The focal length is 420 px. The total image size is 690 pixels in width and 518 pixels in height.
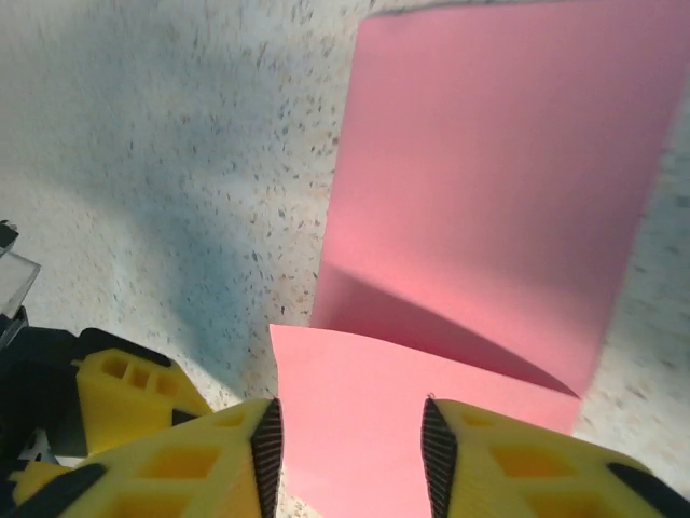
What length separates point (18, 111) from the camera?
0.404 metres

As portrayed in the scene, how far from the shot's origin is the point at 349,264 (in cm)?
16.2

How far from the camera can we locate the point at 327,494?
17.7 centimetres

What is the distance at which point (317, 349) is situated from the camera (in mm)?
175

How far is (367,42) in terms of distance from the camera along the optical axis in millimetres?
151

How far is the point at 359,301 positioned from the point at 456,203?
0.052m

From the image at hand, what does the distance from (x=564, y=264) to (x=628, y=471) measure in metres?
0.065

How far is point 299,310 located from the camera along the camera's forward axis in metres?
0.181

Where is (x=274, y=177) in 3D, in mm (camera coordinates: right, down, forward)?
(-32, -38, 185)

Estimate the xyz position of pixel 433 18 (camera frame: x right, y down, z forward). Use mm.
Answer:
(28, -79, 135)

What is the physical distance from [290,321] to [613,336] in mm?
121

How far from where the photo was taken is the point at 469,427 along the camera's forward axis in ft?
0.245

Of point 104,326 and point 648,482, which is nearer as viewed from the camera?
point 648,482

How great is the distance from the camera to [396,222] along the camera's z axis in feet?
0.486

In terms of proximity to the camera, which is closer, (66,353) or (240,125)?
(66,353)

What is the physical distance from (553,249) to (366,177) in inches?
2.72

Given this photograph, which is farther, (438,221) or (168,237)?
(168,237)
